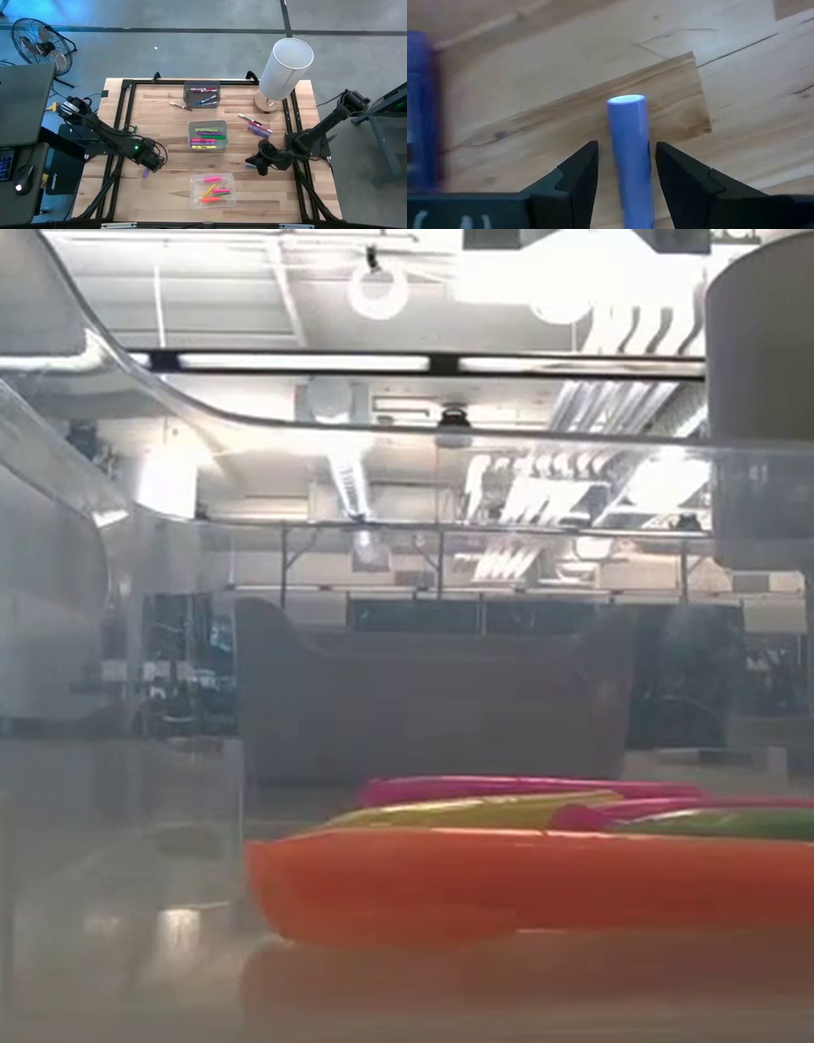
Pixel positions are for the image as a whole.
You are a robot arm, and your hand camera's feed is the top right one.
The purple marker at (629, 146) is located 0.017 m from the end effector's fingertips.
